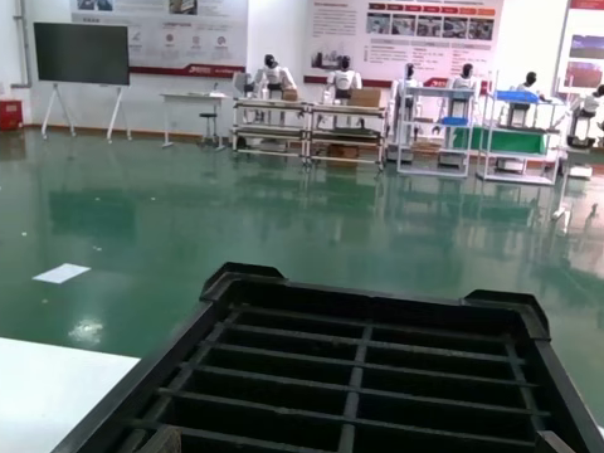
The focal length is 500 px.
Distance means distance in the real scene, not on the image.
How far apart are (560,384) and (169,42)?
7.094 meters

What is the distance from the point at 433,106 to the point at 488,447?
6154 millimetres

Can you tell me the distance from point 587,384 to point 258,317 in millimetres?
2003

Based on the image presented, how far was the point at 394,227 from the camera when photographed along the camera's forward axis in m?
3.884

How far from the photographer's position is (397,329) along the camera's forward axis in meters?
0.499

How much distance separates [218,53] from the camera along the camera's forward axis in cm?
664.1

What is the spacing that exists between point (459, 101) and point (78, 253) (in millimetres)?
4742

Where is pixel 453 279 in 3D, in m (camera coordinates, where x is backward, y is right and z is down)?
(-2.894, 0.904, 0.319)

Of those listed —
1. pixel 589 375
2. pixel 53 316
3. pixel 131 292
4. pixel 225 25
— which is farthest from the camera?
pixel 225 25

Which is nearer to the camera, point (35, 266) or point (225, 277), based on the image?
point (225, 277)

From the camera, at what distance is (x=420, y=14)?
20.463ft

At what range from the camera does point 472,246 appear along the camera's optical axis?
11.626ft

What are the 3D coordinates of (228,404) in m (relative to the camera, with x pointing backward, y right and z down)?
(-0.373, -0.055, 0.134)

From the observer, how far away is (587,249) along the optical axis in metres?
3.678

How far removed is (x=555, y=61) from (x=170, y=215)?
5206 mm

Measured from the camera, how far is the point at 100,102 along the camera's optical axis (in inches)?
265.40

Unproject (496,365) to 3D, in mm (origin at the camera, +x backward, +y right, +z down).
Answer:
(-441, 178, 127)

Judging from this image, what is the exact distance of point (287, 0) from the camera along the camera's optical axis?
21.013 ft

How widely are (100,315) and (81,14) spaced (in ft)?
18.831

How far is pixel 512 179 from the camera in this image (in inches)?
232.64

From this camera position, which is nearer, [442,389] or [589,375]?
[442,389]

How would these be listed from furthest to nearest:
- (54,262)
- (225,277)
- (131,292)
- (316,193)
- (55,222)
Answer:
(316,193) > (55,222) > (54,262) > (131,292) > (225,277)

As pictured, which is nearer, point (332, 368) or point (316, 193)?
point (332, 368)
